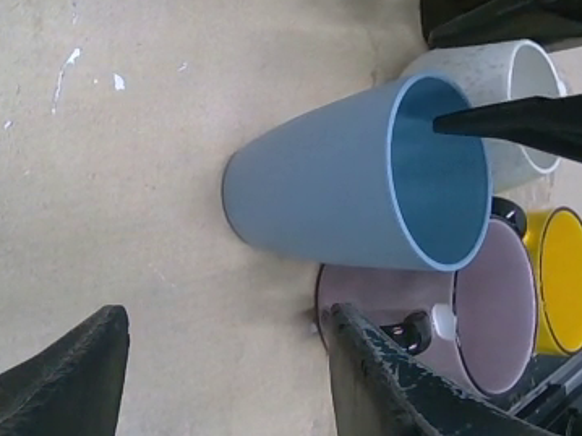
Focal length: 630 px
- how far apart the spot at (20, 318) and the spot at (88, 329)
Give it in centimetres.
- 12.2 cm
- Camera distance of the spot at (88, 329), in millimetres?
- 123 mm
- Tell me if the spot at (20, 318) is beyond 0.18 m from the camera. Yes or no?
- Yes
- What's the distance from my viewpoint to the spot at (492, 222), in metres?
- 0.321 m
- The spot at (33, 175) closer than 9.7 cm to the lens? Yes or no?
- No
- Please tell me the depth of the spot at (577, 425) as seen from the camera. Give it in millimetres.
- 533 mm
